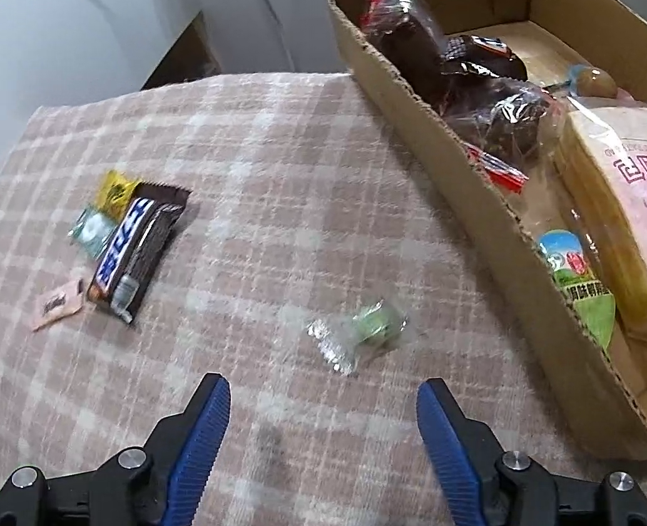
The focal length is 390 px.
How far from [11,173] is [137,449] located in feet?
1.158

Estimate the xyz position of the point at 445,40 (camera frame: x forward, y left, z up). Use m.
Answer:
(0.163, -0.060, 0.112)

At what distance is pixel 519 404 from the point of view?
133mm

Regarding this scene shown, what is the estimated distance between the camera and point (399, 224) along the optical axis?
175 mm

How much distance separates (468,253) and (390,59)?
0.101 m

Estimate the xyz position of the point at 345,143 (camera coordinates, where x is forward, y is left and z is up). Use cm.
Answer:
(20.0, -1.2, 6.5)

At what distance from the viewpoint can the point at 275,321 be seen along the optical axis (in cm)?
16.7

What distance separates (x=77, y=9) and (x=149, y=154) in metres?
0.343

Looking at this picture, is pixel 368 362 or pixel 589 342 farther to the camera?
pixel 368 362

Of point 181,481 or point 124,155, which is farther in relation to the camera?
point 124,155

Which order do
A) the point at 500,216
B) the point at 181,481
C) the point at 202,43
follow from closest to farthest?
1. the point at 181,481
2. the point at 500,216
3. the point at 202,43

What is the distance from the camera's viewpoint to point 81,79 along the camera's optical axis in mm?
384

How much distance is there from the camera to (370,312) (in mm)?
157

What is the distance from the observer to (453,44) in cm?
16.0

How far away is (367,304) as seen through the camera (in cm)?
16.3

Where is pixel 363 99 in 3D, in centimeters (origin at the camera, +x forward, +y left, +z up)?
(21.2, -2.3, 9.6)

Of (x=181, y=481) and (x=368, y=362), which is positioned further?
(x=368, y=362)

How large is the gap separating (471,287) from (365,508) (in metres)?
0.101

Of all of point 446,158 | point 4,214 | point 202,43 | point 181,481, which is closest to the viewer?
point 181,481

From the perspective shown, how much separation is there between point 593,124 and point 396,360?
13.9cm

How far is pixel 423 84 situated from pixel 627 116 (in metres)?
0.107

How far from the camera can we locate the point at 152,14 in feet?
1.551

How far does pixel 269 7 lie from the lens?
1.847 feet
